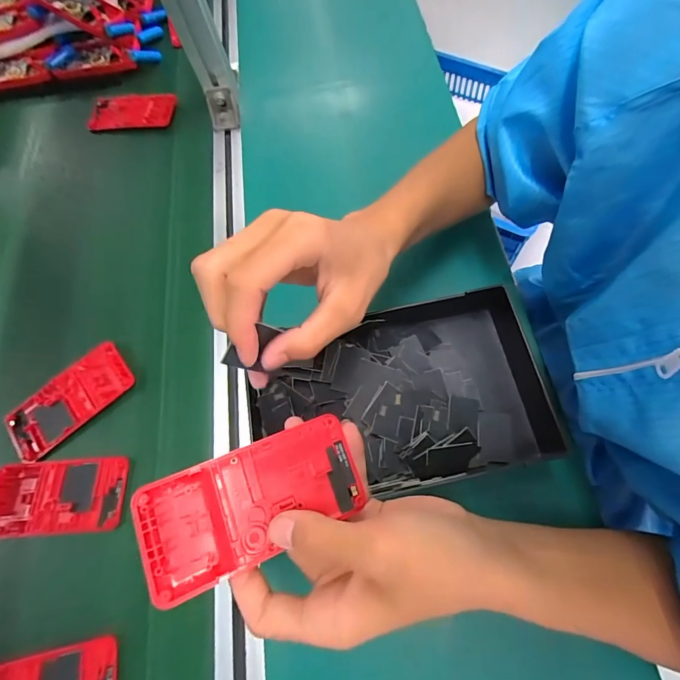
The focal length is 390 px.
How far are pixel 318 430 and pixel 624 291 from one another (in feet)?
0.734

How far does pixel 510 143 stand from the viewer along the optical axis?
30.5 centimetres

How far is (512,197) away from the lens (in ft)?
1.077

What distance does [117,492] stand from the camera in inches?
15.48

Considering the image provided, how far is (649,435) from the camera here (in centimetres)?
24.1

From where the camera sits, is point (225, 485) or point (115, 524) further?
point (115, 524)

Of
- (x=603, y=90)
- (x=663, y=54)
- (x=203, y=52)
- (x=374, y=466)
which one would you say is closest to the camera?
(x=663, y=54)

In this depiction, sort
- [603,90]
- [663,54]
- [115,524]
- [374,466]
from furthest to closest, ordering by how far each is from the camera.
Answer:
[115,524], [374,466], [603,90], [663,54]

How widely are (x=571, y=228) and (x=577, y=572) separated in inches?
9.20

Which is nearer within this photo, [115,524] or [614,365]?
[614,365]

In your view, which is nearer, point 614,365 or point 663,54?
point 663,54

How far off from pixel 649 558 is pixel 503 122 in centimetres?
34.1

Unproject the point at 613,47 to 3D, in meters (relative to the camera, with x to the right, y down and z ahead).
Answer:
(0.161, -0.172, 0.207)

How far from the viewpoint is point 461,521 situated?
0.780 feet

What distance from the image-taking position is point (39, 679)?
1.138ft

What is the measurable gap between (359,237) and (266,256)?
0.256 ft

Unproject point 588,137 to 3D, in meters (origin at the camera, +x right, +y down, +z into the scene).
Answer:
(0.162, -0.132, 0.236)

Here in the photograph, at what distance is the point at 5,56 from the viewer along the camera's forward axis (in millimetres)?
614

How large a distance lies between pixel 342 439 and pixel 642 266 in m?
0.221

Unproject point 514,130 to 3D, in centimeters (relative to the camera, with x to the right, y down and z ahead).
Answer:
(14.2, -17.0, 29.7)

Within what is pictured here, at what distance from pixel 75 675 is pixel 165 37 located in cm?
80.5

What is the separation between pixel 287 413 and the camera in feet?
1.146

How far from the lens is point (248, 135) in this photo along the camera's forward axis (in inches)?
25.93
